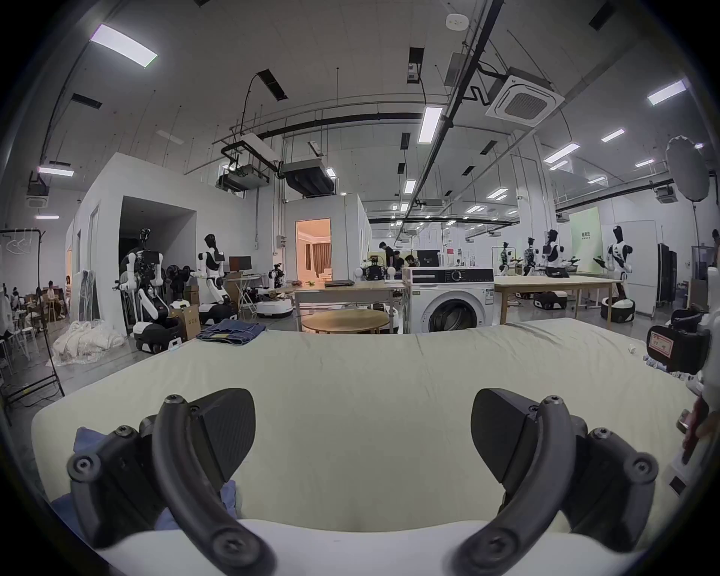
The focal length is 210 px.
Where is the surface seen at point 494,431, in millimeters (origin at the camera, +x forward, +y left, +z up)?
(70, -61, -65)

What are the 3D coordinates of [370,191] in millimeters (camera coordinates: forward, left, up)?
(8733, -442, 4272)

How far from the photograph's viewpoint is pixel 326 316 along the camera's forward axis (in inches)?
75.96

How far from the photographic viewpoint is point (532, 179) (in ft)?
15.033

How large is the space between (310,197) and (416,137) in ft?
13.469

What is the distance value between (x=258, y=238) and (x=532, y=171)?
28.324 feet

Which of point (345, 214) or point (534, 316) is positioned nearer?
point (534, 316)

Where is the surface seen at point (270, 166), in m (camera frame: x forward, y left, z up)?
(4.700, 2.357, 3.197)

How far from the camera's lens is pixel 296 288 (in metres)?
1.536

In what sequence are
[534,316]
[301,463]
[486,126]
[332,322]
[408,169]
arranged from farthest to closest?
[408,169], [486,126], [534,316], [332,322], [301,463]

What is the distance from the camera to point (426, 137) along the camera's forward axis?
11.266ft

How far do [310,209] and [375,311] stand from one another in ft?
17.021

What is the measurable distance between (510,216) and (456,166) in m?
3.064

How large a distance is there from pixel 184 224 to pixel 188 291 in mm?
1605

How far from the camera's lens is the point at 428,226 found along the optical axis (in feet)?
25.163

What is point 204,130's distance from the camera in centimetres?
392.2

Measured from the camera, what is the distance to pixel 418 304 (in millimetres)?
1316

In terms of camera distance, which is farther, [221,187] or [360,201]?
[360,201]

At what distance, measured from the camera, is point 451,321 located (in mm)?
1356

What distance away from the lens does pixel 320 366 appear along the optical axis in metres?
0.611

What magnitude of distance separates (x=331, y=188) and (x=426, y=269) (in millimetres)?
5624

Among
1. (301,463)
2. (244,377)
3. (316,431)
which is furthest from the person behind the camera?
(244,377)

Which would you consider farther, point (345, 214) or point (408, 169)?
point (408, 169)
